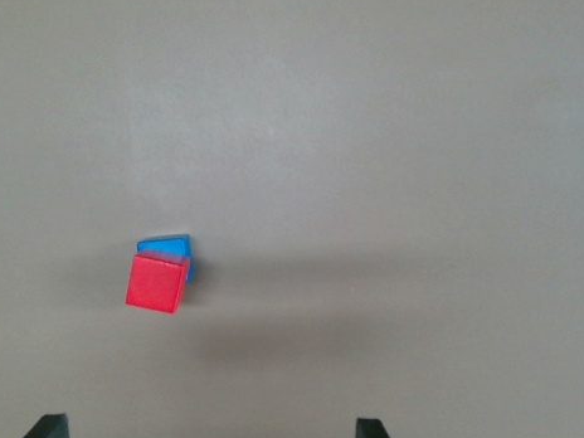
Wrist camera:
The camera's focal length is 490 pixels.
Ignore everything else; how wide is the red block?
5.2 cm

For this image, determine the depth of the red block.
46.1 cm

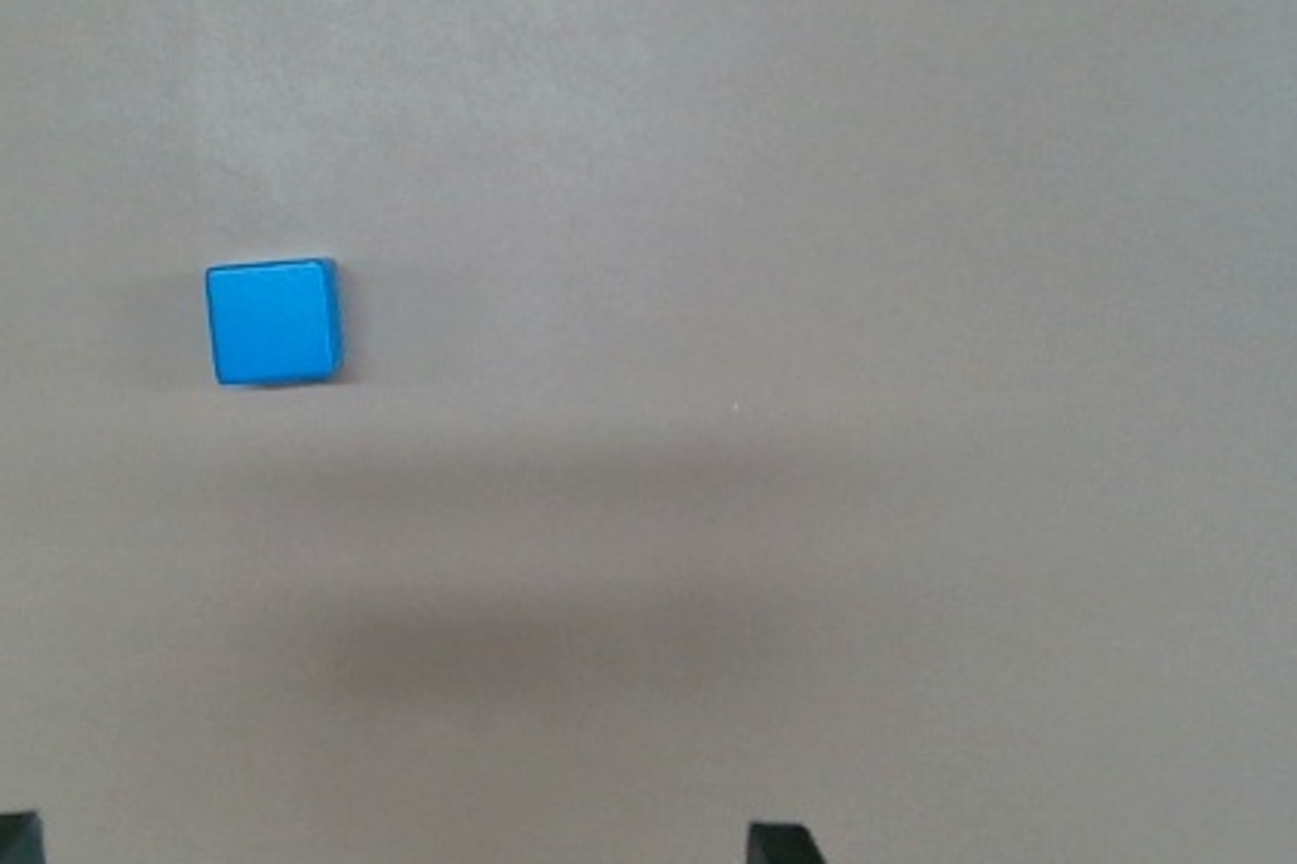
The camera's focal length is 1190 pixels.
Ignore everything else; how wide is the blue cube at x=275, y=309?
5.6 cm

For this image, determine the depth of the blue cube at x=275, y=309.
50.4 cm

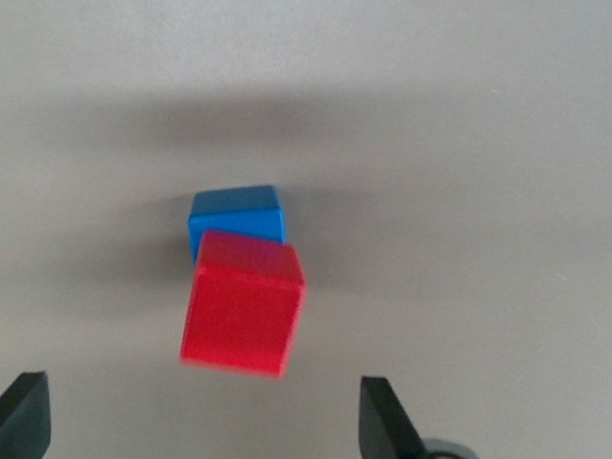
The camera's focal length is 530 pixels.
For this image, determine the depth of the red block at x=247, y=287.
24.1 cm

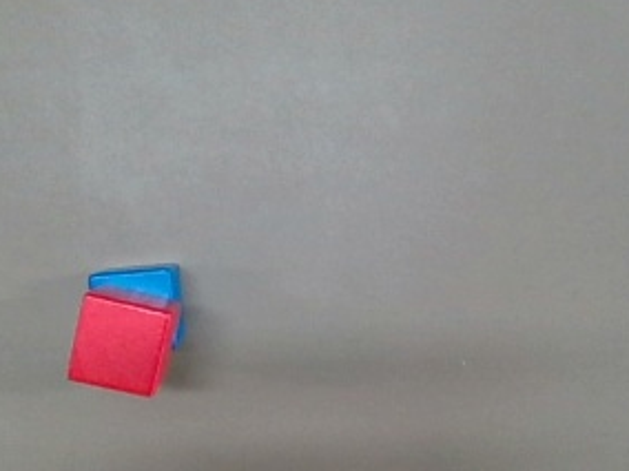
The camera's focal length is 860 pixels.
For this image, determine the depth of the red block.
46.3 cm

